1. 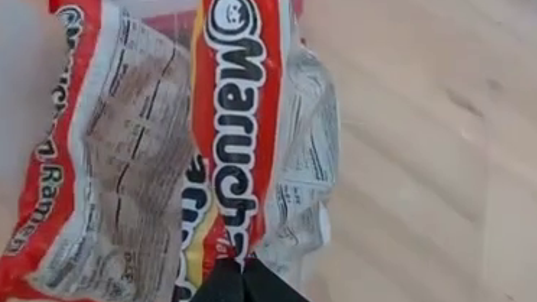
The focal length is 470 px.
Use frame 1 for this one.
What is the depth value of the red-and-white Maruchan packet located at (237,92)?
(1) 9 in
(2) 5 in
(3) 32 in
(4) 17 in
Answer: 2
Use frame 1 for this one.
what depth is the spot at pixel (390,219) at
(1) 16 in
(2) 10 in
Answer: 2
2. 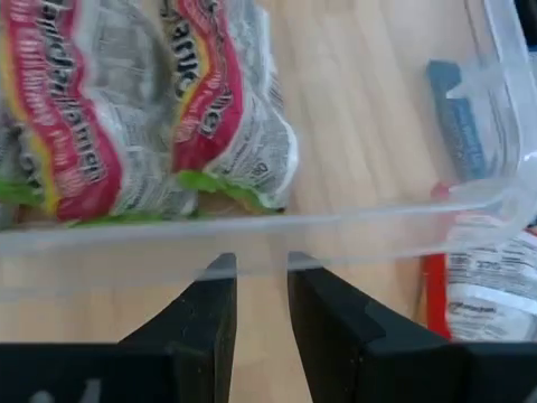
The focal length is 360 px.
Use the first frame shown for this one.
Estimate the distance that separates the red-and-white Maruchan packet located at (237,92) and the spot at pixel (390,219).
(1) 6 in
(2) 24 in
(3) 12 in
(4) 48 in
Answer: 1
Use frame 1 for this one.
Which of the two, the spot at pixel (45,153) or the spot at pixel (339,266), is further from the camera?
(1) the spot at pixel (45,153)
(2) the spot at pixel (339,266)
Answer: 2
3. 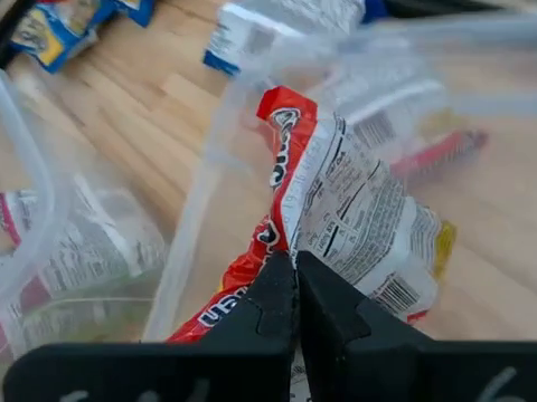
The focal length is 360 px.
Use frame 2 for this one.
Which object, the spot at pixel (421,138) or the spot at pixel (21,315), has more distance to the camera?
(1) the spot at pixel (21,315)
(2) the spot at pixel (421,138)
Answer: 2
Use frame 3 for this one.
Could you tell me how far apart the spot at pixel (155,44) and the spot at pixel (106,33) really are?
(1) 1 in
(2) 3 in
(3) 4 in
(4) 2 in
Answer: 3
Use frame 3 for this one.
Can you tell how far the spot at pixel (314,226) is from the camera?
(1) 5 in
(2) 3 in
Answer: 1
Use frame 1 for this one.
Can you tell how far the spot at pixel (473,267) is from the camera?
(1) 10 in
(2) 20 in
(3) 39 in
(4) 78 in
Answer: 1
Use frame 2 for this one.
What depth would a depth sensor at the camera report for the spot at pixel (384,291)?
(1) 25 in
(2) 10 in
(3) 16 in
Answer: 2
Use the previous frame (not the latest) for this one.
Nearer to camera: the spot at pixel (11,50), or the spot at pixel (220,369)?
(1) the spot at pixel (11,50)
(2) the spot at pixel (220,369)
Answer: 2
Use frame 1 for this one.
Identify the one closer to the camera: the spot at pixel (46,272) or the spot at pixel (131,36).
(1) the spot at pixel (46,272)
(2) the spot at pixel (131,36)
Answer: 1
